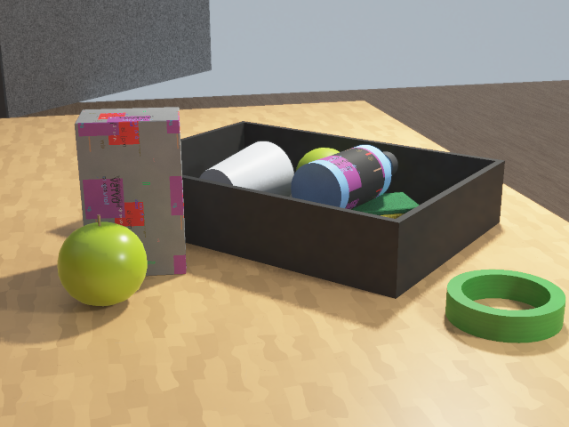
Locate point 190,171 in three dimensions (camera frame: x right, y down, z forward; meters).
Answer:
(-0.122, -0.055, 1.060)

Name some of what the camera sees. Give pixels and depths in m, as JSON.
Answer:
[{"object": "box", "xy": [135, 179], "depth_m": 0.780}, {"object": "bottle", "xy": [345, 177], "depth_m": 0.832}]

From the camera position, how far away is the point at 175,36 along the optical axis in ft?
19.417

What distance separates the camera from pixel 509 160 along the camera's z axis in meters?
3.785

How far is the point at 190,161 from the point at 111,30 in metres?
4.530

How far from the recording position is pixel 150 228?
79.7 cm

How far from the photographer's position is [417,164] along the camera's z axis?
3.263 feet

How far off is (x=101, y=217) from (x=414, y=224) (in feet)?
0.981

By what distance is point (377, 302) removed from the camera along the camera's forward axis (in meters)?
0.753

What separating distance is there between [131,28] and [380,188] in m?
4.886

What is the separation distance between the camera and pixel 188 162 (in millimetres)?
1054

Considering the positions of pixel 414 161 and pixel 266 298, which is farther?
pixel 414 161

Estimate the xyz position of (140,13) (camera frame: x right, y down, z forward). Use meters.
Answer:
(-0.976, -1.356, 5.552)

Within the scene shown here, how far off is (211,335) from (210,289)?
0.315 ft

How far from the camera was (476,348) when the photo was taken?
668 millimetres

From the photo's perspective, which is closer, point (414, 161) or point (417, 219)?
point (417, 219)

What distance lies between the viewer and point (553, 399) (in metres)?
0.593

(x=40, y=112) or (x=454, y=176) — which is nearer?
(x=454, y=176)
